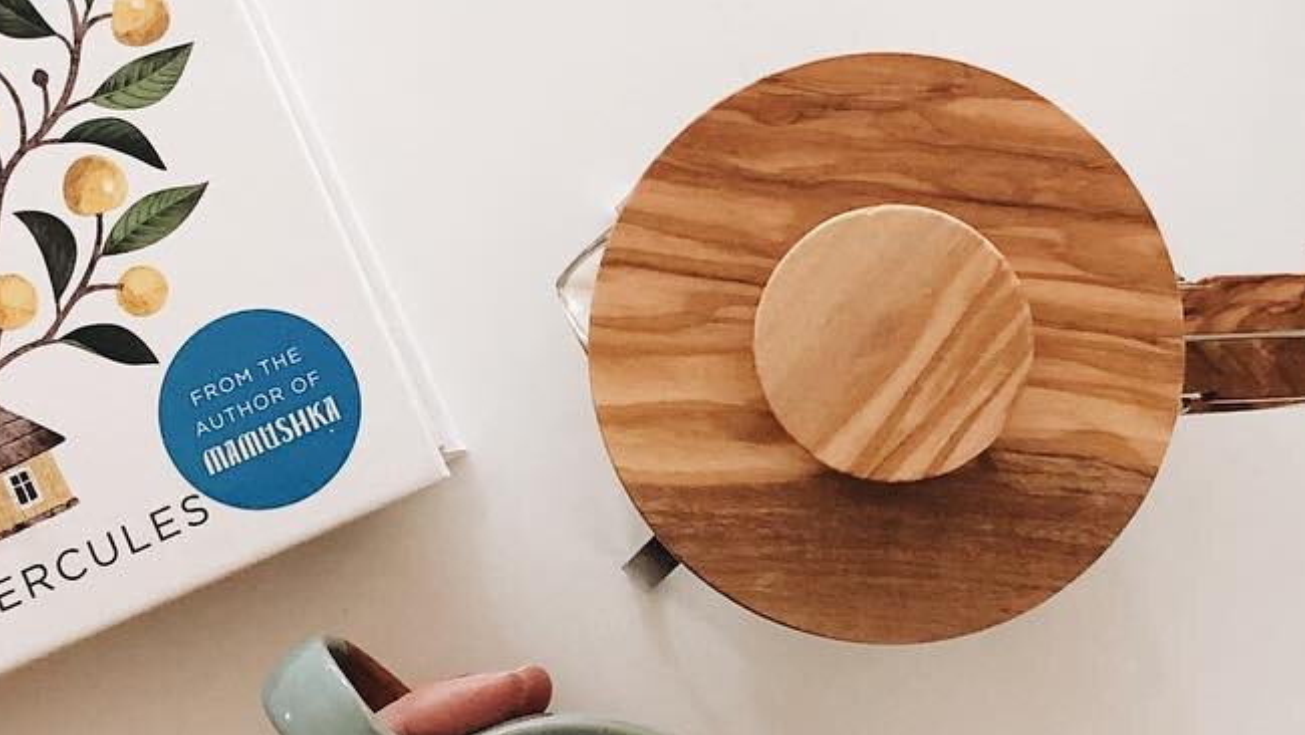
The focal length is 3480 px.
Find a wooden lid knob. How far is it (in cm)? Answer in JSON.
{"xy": [894, 342], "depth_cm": 57.8}
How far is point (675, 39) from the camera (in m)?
0.694
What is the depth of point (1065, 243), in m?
0.596
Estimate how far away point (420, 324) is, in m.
0.694
